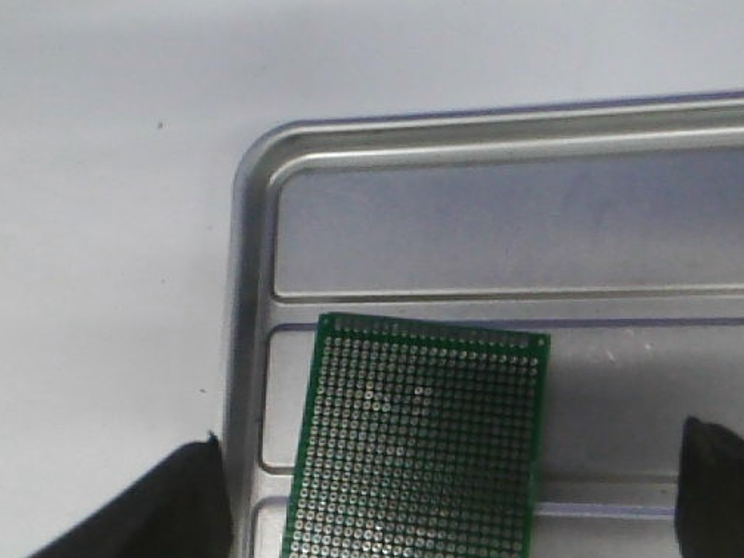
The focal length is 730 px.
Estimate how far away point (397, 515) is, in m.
0.178
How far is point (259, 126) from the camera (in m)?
0.212
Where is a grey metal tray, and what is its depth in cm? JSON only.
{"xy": [710, 253], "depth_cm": 18.0}
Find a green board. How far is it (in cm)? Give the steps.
Location: (411, 501)
Edge pixels: (294, 479), (533, 504)
Size in the image = √((533 - 294)² + (504 - 479)²) = 240 px
Physical size ≈ 6.0 cm
Depth = focal length · physical size / size in the image = 730 · 6.0 / 240 = 18.2 cm
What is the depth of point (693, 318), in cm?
17.7
